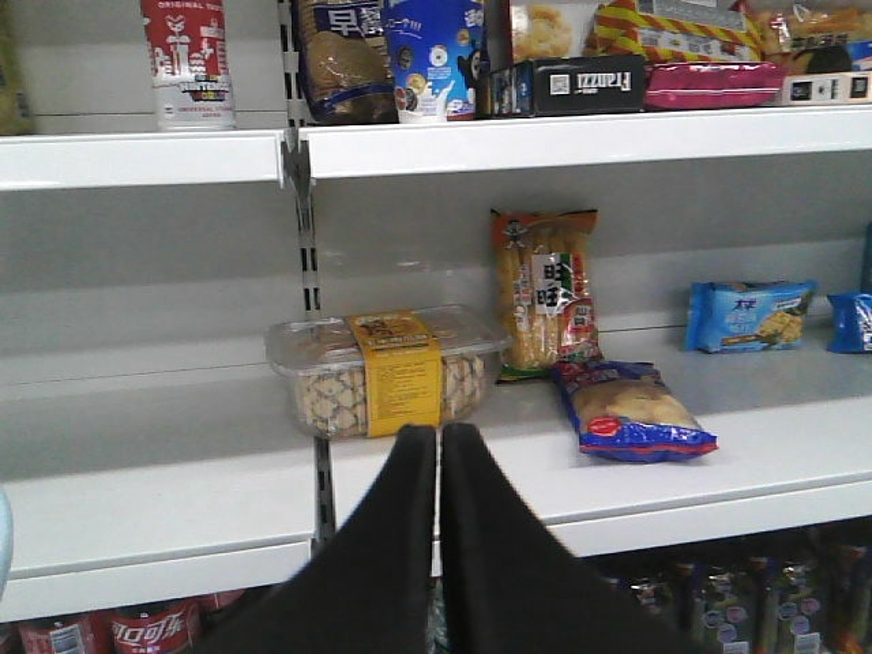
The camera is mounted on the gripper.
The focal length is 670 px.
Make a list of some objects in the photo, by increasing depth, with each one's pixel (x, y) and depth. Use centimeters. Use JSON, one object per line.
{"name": "red and white can", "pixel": [185, 40], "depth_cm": 43.5}
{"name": "black box", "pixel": [574, 86], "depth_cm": 46.8}
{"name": "blue and white container", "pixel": [436, 48], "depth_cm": 54.3}
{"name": "pink snack packet", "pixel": [744, 83], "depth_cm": 54.4}
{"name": "blue snack bag", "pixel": [619, 410], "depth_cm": 61.3}
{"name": "clear plastic food container", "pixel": [320, 361], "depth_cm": 62.5}
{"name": "red and white can", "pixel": [166, 627], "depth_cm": 64.3}
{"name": "brown snack bag", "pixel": [345, 74], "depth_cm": 66.0}
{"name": "brown snack bag", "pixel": [544, 300], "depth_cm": 77.7}
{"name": "blue snack bag", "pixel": [724, 316], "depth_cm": 81.6}
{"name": "blue snack bag", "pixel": [852, 311], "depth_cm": 82.0}

